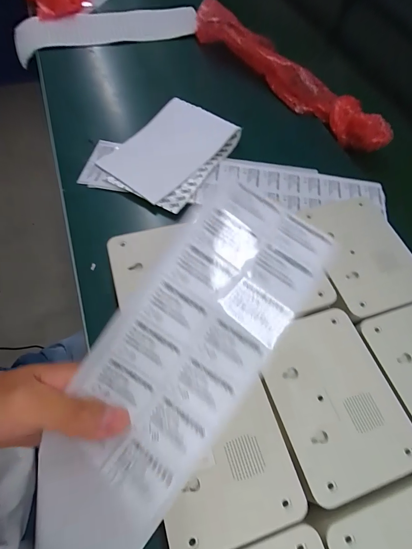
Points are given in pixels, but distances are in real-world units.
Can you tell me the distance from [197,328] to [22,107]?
1654 mm

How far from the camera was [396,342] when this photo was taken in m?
0.269

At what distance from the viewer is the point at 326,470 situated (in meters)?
0.215

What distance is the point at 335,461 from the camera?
218mm

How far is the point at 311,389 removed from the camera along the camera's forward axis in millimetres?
245

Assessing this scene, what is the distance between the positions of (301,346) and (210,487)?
5.41 inches

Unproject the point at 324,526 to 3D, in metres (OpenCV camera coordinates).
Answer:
(0.085, 0.181, 0.198)

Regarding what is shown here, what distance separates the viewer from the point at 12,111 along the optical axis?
1.365 metres

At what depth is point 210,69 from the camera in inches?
26.05

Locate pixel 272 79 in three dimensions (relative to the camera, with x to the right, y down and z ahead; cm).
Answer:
(12.0, -35.2, 54.5)

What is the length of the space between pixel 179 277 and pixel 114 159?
430 millimetres

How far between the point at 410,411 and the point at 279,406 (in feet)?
0.371

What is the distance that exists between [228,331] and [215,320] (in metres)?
0.011

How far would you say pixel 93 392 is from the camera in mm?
183

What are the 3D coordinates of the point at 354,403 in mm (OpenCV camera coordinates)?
(126, 110, 241)

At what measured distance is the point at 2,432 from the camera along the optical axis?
162 millimetres

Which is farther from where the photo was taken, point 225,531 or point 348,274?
point 348,274

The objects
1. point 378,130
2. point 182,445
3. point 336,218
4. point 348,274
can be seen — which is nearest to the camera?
point 182,445

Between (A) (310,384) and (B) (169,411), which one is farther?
(A) (310,384)

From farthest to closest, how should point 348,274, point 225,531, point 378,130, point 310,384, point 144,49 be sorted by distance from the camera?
point 144,49 > point 378,130 > point 348,274 > point 310,384 > point 225,531

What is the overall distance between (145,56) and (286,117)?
1.050 ft

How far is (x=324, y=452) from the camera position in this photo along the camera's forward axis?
8.70 inches

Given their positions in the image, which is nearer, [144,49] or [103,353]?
[103,353]
